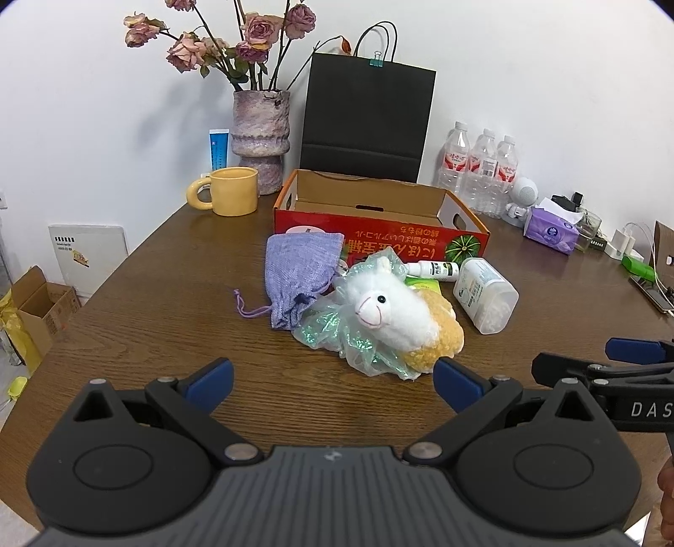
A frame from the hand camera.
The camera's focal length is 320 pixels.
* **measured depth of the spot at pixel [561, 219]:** 61.4 cm
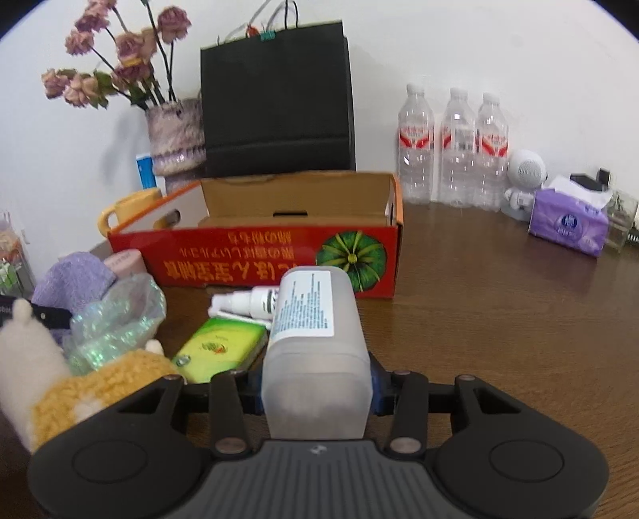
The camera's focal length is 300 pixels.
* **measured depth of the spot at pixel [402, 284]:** 28.1 cm
